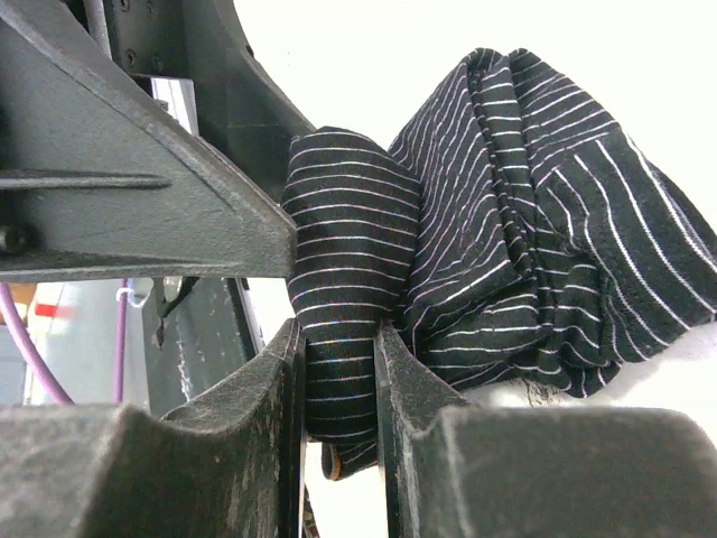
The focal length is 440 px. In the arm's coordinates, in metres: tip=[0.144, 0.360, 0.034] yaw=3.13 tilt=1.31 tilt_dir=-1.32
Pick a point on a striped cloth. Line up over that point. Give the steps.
Striped cloth: pixel (527, 249)
Where the gripper would land: (395, 339)
Gap right in the image: about 0.063 m
Gap up in the image: about 0.014 m
Image right, in the arm's axes = (cos(yaw), sin(yaw)) = (cos(3.13), sin(3.13)) = (-1.000, 0.012)
Image up, in the arm's axes = (-sin(yaw), cos(yaw)) = (-0.012, -1.000)
Move = gap right * image right + gap up * image up = 0.063 * (-1.000, 0.012) + 0.014 * (-0.012, -1.000) = (-0.063, -0.013) m
Goal = tip + move = (0.144, 0.360) + (-0.063, -0.013) = (0.081, 0.347) m
Distance to move = sqrt((-0.063)^2 + (-0.013)^2) = 0.064 m
Already lined up (within 0.02 m)? 0.064 >= 0.02, so no
